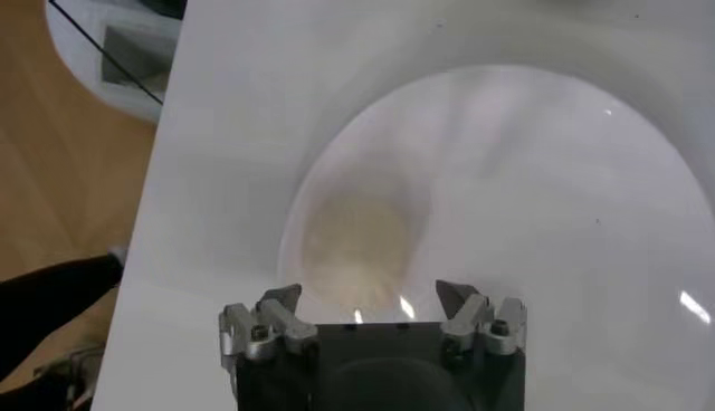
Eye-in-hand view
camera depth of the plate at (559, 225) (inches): 11
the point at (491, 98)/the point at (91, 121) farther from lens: point at (91, 121)
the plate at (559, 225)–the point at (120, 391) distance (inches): 15
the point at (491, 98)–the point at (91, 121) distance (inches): 45
